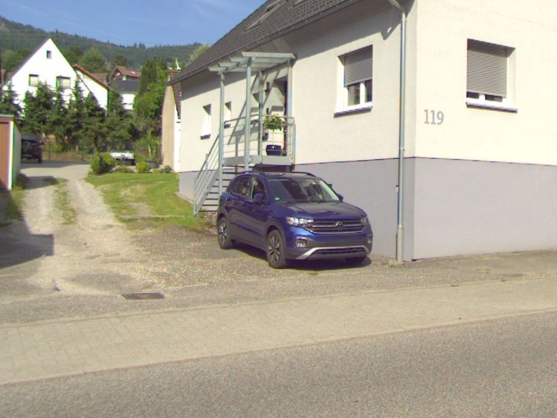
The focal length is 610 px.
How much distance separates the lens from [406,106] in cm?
1092

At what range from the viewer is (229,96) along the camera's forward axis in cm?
1835

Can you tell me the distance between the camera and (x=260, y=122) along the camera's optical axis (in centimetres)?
1508

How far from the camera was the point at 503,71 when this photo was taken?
1216 centimetres

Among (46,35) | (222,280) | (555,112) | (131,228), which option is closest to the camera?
(222,280)

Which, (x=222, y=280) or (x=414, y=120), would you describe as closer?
(x=222, y=280)

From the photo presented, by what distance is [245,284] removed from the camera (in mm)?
8390

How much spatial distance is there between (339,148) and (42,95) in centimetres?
4481

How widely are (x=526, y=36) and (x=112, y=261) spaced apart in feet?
30.3

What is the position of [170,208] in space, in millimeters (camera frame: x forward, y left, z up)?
(19391, 3315, 33)

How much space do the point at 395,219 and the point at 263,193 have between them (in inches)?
97.6

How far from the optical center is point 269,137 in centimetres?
1623

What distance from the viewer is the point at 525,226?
40.7ft

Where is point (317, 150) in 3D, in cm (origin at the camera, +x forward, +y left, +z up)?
(1386, -90, 127)

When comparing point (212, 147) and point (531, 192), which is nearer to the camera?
point (531, 192)

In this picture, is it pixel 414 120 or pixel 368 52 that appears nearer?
pixel 414 120

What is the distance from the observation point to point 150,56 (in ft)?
228

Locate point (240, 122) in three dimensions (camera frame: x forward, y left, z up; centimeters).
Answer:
(1764, 108, 238)

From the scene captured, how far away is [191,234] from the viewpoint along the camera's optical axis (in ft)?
47.2

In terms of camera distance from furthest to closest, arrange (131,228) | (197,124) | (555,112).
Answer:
(197,124) > (131,228) > (555,112)

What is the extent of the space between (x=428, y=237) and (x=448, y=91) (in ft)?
8.89

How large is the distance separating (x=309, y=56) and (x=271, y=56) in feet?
5.44

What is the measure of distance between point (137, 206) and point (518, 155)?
12.0 metres
